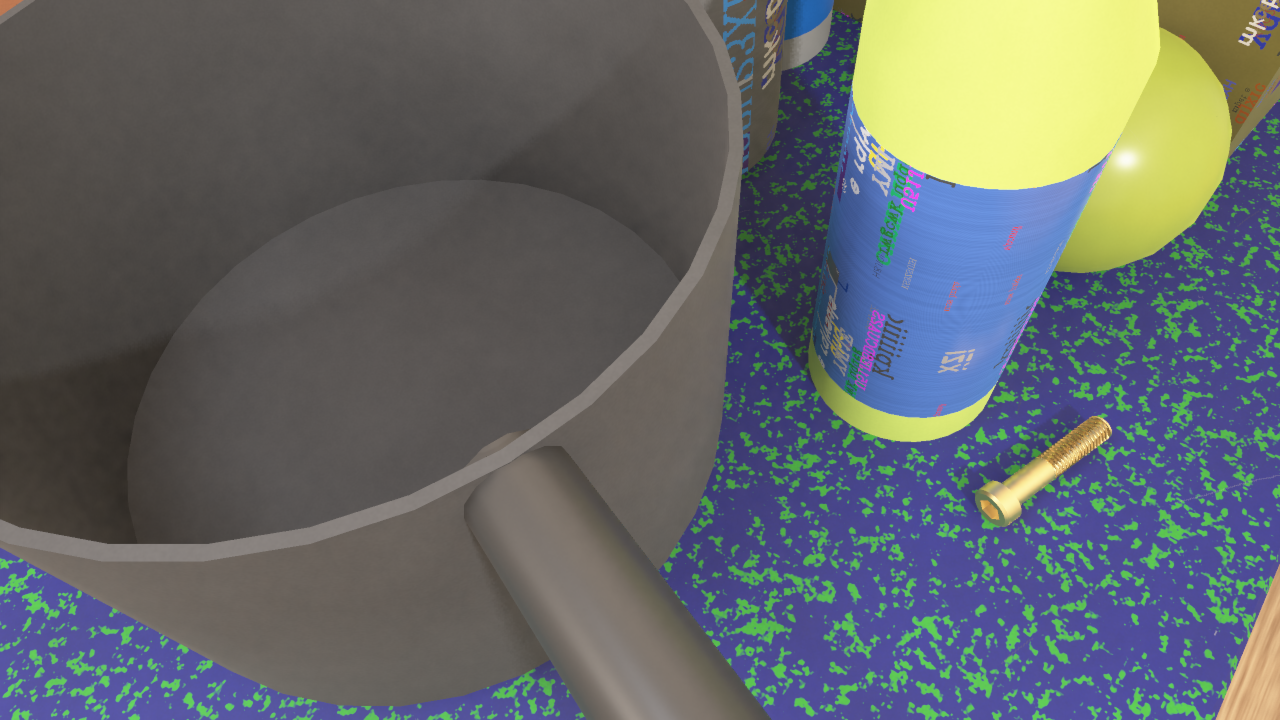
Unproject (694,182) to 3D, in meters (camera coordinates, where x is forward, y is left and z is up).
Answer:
(0.263, -0.016, 0.051)

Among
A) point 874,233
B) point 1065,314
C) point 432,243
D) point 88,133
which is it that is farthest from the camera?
point 432,243

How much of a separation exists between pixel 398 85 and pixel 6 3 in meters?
0.143

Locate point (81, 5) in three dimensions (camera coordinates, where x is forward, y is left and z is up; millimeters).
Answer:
(249, 151, 96)

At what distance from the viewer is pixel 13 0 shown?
0.322 m

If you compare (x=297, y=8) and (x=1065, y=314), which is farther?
(x=1065, y=314)

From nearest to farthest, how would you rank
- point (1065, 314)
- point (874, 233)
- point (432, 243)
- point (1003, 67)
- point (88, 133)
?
point (1003, 67)
point (874, 233)
point (88, 133)
point (1065, 314)
point (432, 243)

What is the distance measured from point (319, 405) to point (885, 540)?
18.1 cm

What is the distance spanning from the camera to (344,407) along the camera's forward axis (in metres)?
0.296

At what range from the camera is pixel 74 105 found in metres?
0.259

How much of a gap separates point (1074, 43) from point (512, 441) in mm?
124

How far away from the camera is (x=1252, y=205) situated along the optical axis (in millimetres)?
324

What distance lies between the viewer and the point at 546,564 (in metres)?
0.143

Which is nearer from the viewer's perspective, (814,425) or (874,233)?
(874,233)

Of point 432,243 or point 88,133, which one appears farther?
point 432,243

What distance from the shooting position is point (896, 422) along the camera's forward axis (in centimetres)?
27.3

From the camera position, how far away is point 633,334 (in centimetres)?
30.5

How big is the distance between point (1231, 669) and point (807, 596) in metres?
0.110

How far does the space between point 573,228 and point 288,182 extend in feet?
0.336

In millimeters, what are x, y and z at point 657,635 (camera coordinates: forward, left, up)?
(132, -3, -40)

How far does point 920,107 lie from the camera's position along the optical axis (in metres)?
0.183

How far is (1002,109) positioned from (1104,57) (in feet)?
0.064

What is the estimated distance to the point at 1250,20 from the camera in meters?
0.280
